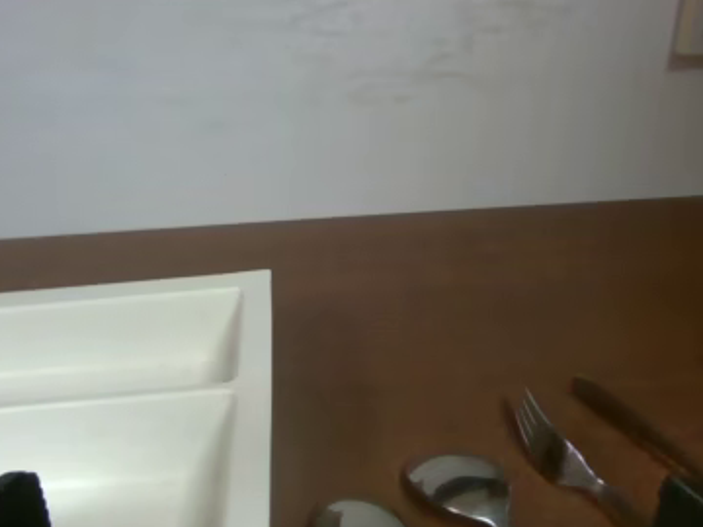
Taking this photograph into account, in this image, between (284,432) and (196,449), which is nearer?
(196,449)

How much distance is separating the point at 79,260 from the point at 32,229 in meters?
0.09

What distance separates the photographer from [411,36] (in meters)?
0.55

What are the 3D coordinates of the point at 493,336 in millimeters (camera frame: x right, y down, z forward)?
(97, 50, 436)

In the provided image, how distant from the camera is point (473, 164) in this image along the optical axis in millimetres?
608

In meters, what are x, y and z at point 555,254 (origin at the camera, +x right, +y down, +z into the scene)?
(0.172, -0.007, 0.539)

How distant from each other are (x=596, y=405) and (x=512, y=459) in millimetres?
70

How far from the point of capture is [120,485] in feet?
1.07

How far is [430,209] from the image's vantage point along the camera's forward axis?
0.63 m

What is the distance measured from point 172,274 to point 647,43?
0.46 m

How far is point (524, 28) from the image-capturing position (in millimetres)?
552

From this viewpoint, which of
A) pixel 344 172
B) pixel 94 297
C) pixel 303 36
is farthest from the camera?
pixel 344 172

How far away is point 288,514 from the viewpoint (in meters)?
0.31

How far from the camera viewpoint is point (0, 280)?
53.5cm

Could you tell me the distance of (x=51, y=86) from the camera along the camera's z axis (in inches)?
21.67

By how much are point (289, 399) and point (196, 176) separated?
289 millimetres

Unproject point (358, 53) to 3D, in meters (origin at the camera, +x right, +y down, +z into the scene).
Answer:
(0.006, -0.183, 0.554)

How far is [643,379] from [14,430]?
358mm

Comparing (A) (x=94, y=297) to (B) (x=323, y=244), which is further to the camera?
(B) (x=323, y=244)

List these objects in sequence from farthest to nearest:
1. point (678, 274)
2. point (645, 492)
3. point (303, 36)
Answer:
point (303, 36), point (678, 274), point (645, 492)

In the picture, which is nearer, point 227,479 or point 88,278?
point 227,479

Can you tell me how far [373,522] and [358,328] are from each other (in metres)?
0.17

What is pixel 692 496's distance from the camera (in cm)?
8.5
